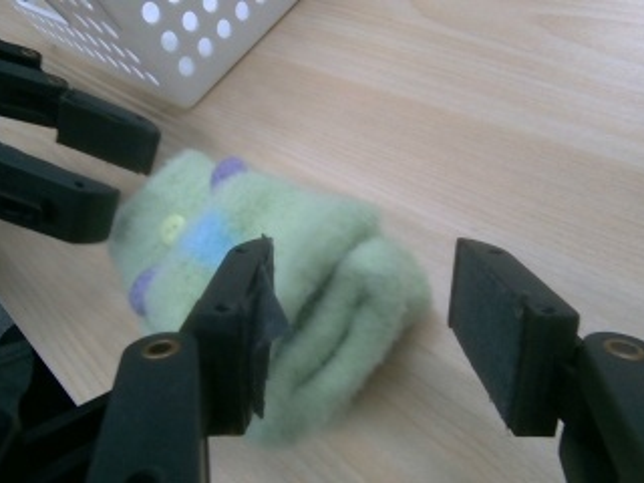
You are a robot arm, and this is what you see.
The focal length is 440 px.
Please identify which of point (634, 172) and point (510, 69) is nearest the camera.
Closer: point (634, 172)
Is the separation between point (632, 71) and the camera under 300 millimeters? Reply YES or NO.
YES
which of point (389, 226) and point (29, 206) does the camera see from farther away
Point (389, 226) sits farther back.
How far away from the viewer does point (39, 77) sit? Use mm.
About 173 millimeters from the camera.
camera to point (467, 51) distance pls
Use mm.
Depth: 204 millimeters.
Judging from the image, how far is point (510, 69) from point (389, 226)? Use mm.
Looks like 92 millimeters.
